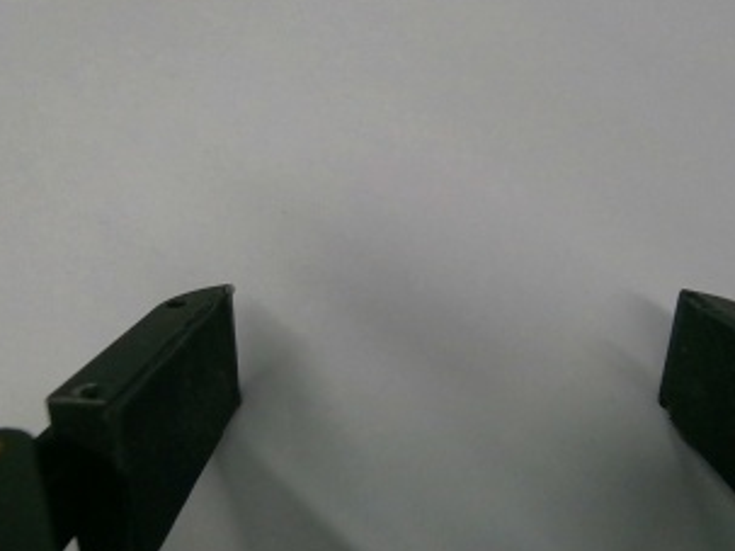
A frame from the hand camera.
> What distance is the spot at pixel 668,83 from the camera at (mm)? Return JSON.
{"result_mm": 137}
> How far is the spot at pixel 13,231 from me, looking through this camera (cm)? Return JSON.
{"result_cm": 12.6}
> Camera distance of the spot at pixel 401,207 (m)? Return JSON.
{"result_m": 0.123}
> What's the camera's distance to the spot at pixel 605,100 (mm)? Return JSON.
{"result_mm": 135}
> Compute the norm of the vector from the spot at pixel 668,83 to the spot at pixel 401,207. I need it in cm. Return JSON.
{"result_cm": 8.3}
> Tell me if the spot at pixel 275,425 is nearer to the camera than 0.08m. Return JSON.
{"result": false}
